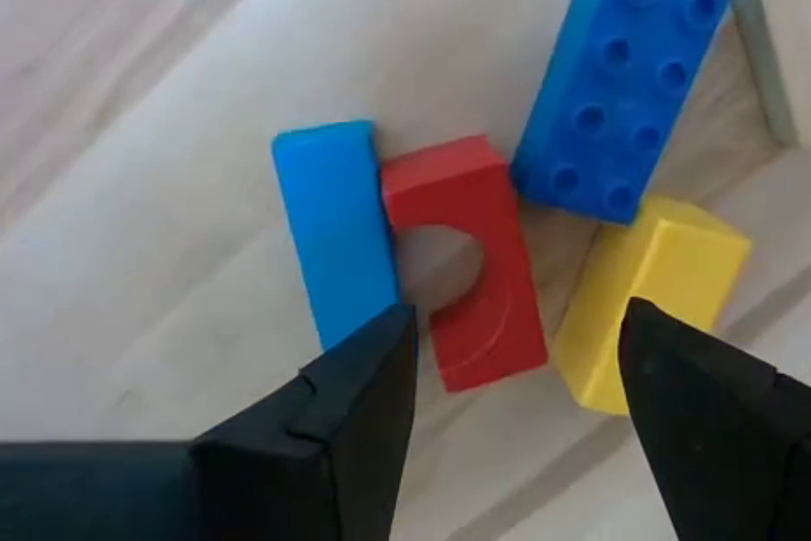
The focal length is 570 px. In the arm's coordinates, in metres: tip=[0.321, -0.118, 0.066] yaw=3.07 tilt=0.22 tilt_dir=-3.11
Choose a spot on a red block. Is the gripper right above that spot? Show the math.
Red block: pixel (445, 182)
Going straight down, the gripper lands at: (453, 233)
Gap right in the image ≈ -0.009 m
Gap up in the image ≈ 0.023 m
Image right, in the arm's axes = (cos(yaw), sin(yaw)) = (cos(3.07), sin(3.07)) = (-0.997, 0.072)
Image up, in the arm's axes = (-sin(yaw), cos(yaw)) = (-0.072, -0.997)
Move = gap right × image right + gap up × image up = -0.009 × (-0.997, 0.072) + 0.023 × (-0.072, -0.997) = (0.007, -0.024) m
New position = tip + move = (0.321, -0.118) + (0.007, -0.024) = (0.328, -0.142) m
Distance to move = √(0.007² + (-0.024)²) = 0.025 m
Lined up (within 0.02 m)? 0.025 ≥ 0.02, so no
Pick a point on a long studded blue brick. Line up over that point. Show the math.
Long studded blue brick: pixel (646, 9)
Going straight down, the gripper lands at: (453, 233)
Gap right in the image ≈ 0.040 m
Gap up in the image ≈ 0.060 m
Image right, in the arm's axes = (cos(yaw), sin(yaw)) = (cos(3.07), sin(3.07)) = (-0.997, 0.072)
Image up, in the arm's axes = (-sin(yaw), cos(yaw)) = (-0.072, -0.997)
Move = gap right × image right + gap up × image up = 0.040 × (-0.997, 0.072) + 0.060 × (-0.072, -0.997) = (-0.044, -0.057) m
New position = tip + move = (0.321, -0.118) + (-0.044, -0.057) = (0.277, -0.175) m
Distance to move = √((-0.044)² + (-0.057)²) = 0.072 m
Lined up before the move (within 0.02 m)? 0.072 ≥ 0.02, so no
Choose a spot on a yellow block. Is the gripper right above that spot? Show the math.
Yellow block: pixel (665, 260)
Going straight down, the gripper lands at: (453, 233)
Gap right in the image ≈ 0.049 m
Gap up in the image ≈ 0.000 m
Image right, in the arm's axes = (cos(yaw), sin(yaw)) = (cos(3.07), sin(3.07)) = (-0.997, 0.072)
Image up, in the arm's axes = (-sin(yaw), cos(yaw)) = (-0.072, -0.997)
Move = gap right × image right + gap up × image up = 0.049 × (-0.997, 0.072) + 0.000 × (-0.072, -0.997) = (-0.049, 0.004) m
New position = tip + move = (0.321, -0.118) + (-0.049, 0.004) = (0.272, -0.114) m
Distance to move = √((-0.049)² + 0.004²) = 0.049 m
Lined up (within 0.02 m)? 0.049 ≥ 0.02, so no
